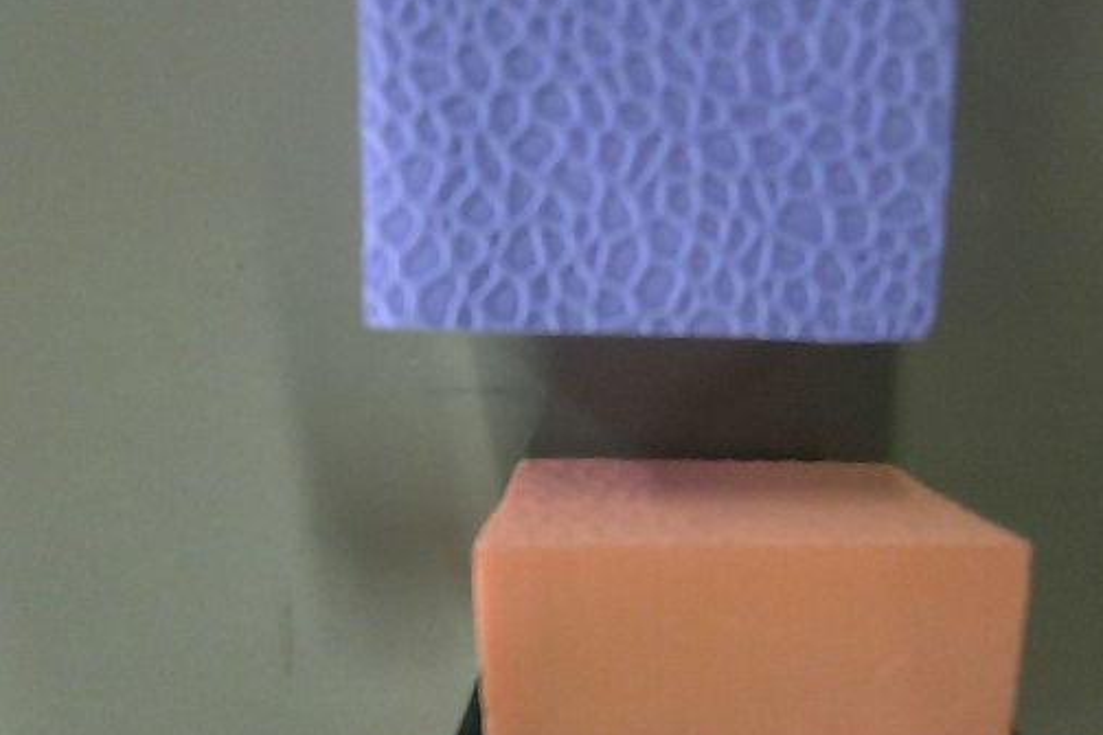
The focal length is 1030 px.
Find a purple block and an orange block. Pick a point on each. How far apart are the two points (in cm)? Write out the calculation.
Purple block: at (663, 126), depth ≈ 10.2 cm
Orange block: at (751, 685), depth ≈ 10.8 cm
Offset in the image plane ≈ 5.8 cm
Depth offset = 10.8 - 10.2 = 0.6 cm
Straight-line distance = √(offset in the image plane² + depth offset²) = √(5.8² + 0.6²) = 5.8 cm
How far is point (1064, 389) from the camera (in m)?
0.173
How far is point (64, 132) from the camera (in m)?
0.162
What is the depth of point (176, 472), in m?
0.171
